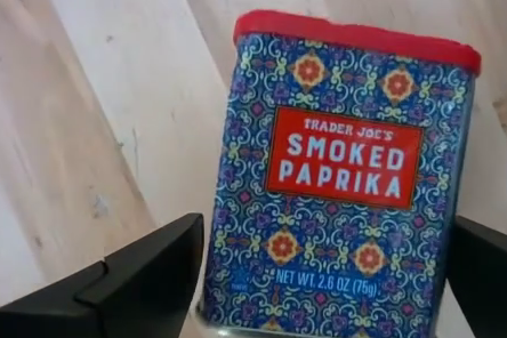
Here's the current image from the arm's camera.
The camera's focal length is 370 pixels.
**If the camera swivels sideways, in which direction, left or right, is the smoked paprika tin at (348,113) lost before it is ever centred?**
Left

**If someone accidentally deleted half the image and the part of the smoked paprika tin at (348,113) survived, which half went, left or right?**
Left

